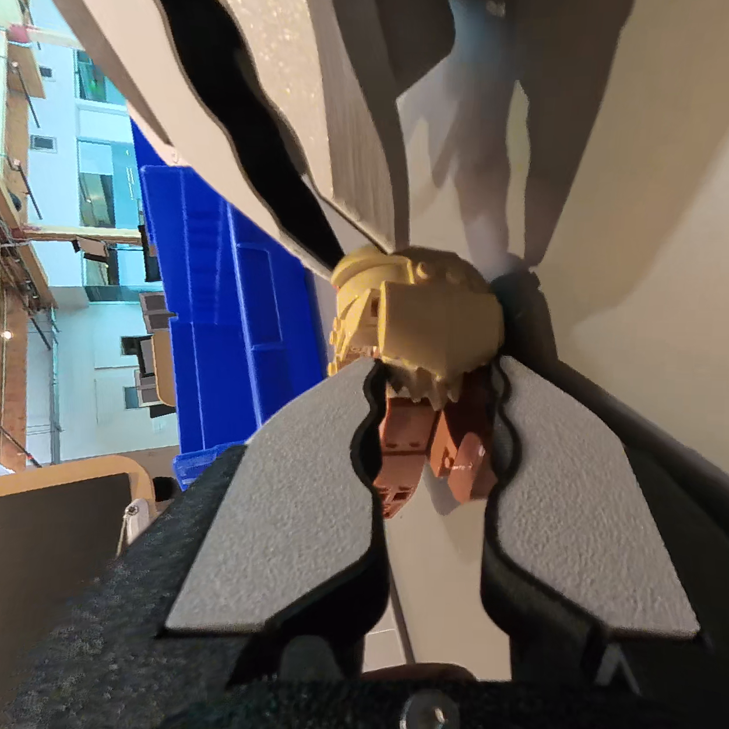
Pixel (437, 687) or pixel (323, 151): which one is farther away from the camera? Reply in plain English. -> That would be pixel (323, 151).
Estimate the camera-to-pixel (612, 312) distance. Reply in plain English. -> That's 105 mm.
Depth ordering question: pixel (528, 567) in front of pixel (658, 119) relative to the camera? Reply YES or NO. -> YES
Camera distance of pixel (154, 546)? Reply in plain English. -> Approximately 76 mm.
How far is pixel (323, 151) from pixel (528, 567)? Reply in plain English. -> Roughly 93 mm.
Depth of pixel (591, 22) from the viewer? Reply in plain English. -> Its depth is about 108 mm.
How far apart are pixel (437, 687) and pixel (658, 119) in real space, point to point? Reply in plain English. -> ~109 mm
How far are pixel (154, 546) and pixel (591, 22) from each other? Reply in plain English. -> They're about 139 mm apart.
